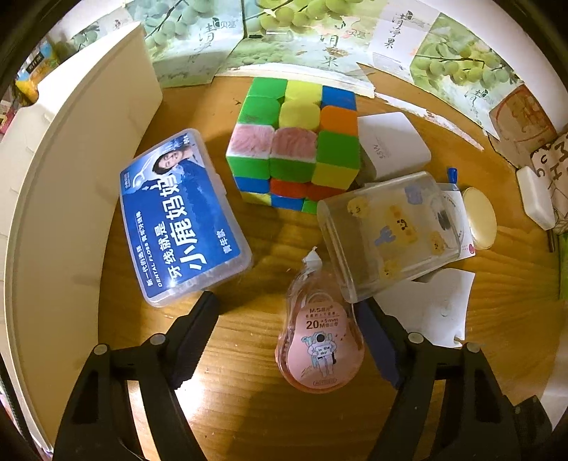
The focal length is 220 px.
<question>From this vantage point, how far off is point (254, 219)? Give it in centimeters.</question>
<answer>around 13.0 cm</answer>
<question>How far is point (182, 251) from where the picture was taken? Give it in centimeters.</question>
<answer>around 9.1 cm</answer>
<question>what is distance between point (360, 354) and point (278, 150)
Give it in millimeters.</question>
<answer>around 106 mm</answer>
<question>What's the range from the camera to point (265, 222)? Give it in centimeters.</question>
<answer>around 13.0 cm</answer>
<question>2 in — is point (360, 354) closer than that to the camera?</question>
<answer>no</answer>
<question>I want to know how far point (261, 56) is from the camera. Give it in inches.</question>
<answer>around 6.6 in</answer>
